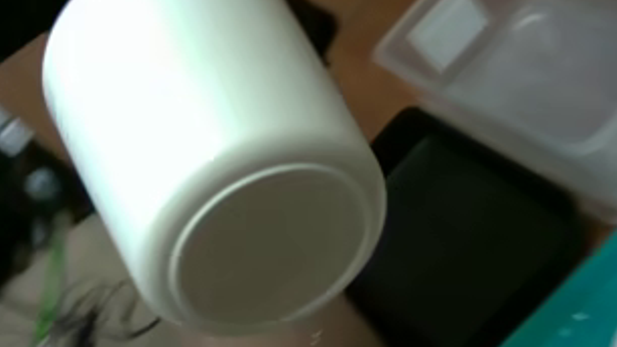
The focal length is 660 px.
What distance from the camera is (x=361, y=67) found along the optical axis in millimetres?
898

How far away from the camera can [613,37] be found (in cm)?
60.3

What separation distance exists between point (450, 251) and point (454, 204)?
0.052 metres

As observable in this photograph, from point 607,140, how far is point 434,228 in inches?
8.82

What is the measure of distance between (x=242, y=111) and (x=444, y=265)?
47.0cm

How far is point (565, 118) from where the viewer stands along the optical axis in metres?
0.586

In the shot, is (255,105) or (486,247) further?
(486,247)

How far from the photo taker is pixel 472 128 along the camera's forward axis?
0.602 meters

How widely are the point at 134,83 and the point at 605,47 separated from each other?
566 mm

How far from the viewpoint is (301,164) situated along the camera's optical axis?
5.53 inches

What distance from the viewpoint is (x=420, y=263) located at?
60.0 cm

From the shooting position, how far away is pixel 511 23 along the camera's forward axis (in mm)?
712

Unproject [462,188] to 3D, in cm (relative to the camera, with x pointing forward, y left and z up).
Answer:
(61.9, -14.8, -1.4)

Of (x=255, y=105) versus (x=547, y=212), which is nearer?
(x=255, y=105)

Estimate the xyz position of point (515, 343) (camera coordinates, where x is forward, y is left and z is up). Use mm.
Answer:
(472, -151, -124)

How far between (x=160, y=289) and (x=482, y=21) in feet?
2.067

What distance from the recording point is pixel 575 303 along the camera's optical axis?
0.467 m

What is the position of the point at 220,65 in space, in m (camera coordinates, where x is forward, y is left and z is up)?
(0.146, 0.019, 0.024)

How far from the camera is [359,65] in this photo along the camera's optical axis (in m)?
0.906

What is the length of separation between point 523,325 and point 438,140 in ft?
0.835
